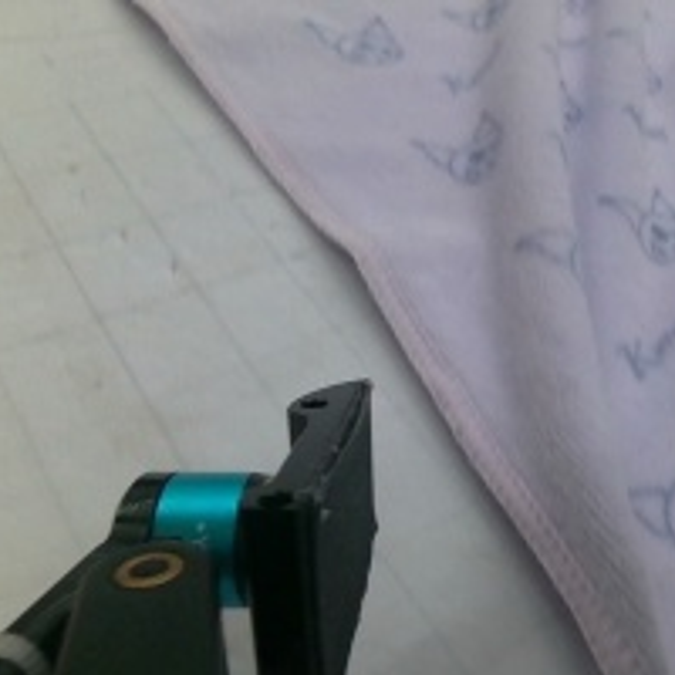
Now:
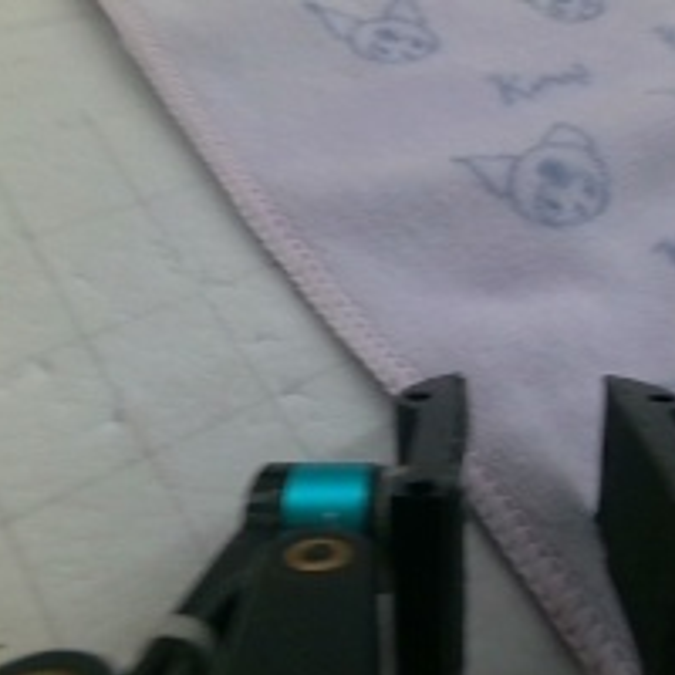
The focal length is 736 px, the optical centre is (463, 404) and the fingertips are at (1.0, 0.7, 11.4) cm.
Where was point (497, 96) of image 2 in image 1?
[447, 90]
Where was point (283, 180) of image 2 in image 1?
[289, 136]
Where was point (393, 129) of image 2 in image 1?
[370, 108]
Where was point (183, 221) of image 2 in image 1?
[217, 156]
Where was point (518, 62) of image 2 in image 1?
[458, 65]
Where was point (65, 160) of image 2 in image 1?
[132, 114]
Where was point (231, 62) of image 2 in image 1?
[250, 59]
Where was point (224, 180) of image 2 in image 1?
[245, 133]
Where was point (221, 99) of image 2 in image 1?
[243, 82]
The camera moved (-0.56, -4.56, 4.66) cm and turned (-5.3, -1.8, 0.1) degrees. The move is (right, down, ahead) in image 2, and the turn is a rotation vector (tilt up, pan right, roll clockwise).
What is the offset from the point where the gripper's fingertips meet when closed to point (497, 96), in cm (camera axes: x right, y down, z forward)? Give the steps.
Match in image 1: (447, 90)
Lens distortion: small
With the camera's turn undone = (447, 90) rotated by (5.3, 1.8, -0.1) degrees = (469, 6)
Parallax in y = 6 - 96 = -90 px
Pixels from centre = 6 - 404 = -398 px
Depth = (focal length × move down - pixels from centre × move ahead) / parallax = (736 × (-4.56) - (-398) × 4.66) / (-90) = (-3356.16 - (-1854.68)) / (-90) = -1501.48 / (-90) = 16.7 cm
Right of the camera = (x - centre x) × depth / focal length = (497 - 463) × 16.7 / 736 = 0.8 cm
Down from the camera = (y - centre y) × depth / focal length = (96 - 404) × 16.7 / 736 = -7.0 cm
Offset = (right, down, depth) - fingertips = (0.8, -7.0, 16.7) - (1.0, 0.7, 11.4) = (-0.2, -7.7, 5.3) cm
Is that point where the fingertips would close? no
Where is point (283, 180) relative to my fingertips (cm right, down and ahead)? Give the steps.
Match in image 1: (289, 136)
Lens distortion: small
With the camera's turn undone = (289, 136) rotated by (5.3, 1.8, -0.1) degrees = (306, 59)
Parallax in y = 59 - 180 = -121 px
Pixels from centre = 59 - 404 = -345 px
Depth = (focal length × move down - pixels from centre × move ahead) / parallax = (736 × (-4.56) - (-345) × 4.66) / (-121) = (-3356.16 - (-1607.7)) / (-121) = -1748.46 / (-121) = 14.5 cm
Right of the camera = (x - centre x) × depth / focal length = (283 - 463) × 14.5 / 736 = -3.5 cm
Down from the camera = (y - centre y) × depth / focal length = (180 - 404) × 14.5 / 736 = -4.4 cm
Offset = (right, down, depth) - fingertips = (-3.5, -4.4, 14.5) - (1.0, 0.7, 11.4) = (-4.5, -5.1, 3.1) cm
Is that point where the fingertips would close? no
